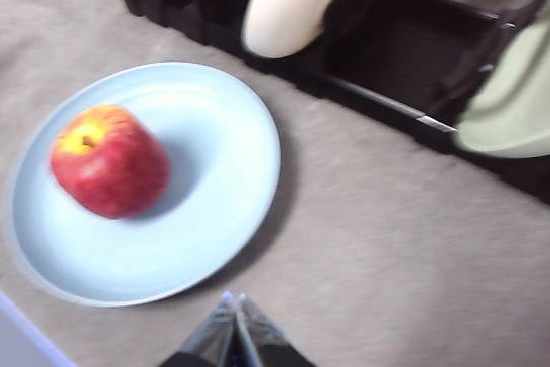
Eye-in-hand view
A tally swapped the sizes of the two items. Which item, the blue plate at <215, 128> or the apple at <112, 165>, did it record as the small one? the blue plate
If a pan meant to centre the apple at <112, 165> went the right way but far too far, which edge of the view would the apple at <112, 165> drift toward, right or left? right
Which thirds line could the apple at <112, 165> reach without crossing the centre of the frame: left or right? left
